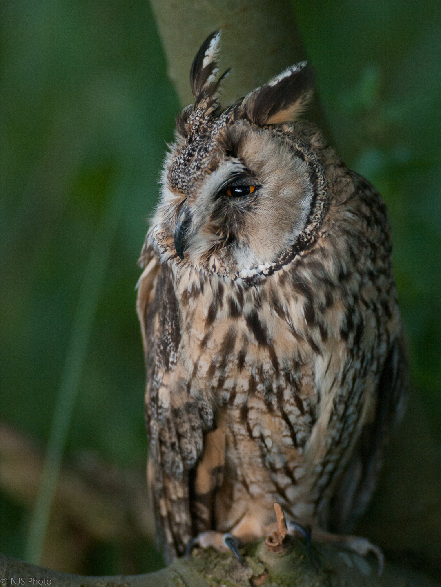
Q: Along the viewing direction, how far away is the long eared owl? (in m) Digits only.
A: 0.432
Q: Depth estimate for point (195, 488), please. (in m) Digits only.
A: 0.486
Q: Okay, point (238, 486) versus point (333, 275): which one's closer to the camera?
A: point (333, 275)
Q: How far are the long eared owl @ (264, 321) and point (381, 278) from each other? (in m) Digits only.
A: 0.079
